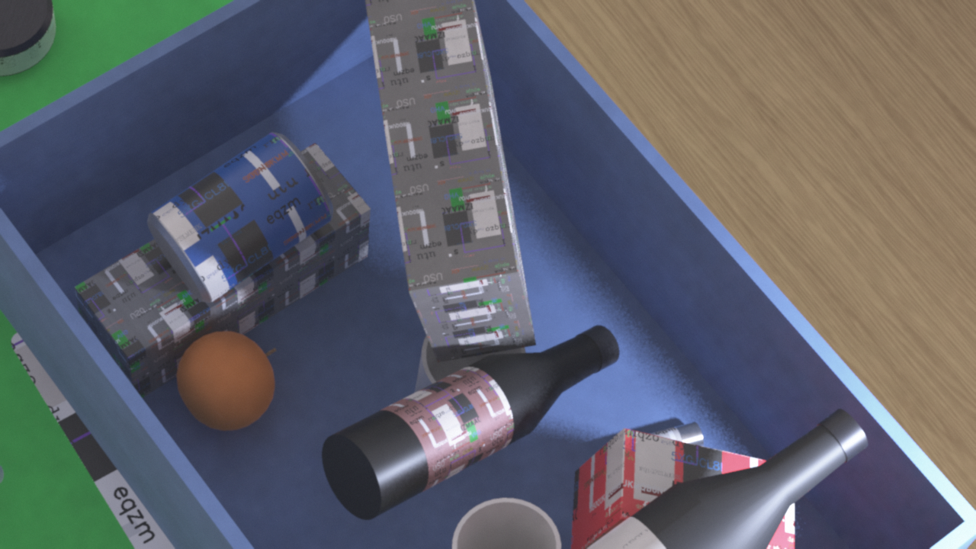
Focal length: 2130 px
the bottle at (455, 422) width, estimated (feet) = 0.2
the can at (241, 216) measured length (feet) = 0.4
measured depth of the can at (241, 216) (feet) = 4.7
